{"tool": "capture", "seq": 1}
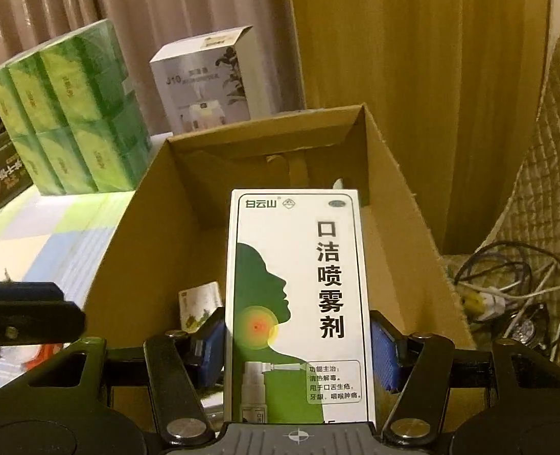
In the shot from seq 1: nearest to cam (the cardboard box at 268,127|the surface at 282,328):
The surface at 282,328.
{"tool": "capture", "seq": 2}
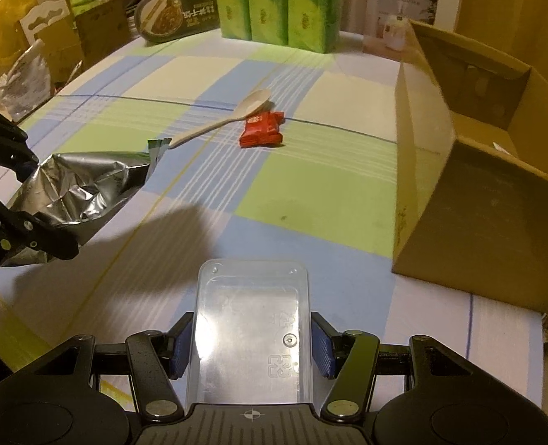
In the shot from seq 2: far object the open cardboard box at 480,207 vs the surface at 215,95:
The surface at 215,95.
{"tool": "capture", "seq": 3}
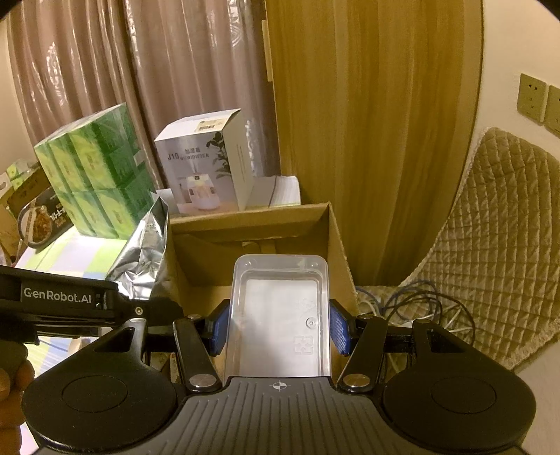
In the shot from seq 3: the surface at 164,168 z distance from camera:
16.5 inches.
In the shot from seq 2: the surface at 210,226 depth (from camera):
9.9 inches.
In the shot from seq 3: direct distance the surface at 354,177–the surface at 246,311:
20.6 inches.
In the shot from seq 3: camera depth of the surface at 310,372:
4.2 inches.
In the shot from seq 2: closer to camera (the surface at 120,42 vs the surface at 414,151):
The surface at 414,151.
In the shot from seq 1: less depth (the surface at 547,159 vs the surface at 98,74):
The surface at 98,74.
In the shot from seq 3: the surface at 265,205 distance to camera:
19.8 inches.
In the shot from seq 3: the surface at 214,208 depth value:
18.4 inches.
